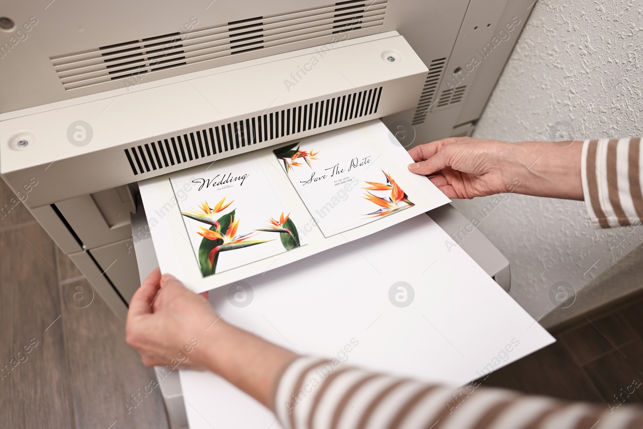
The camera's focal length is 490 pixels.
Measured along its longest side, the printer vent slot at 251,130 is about 30.0 cm.
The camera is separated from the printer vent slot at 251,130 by 56.1 cm.
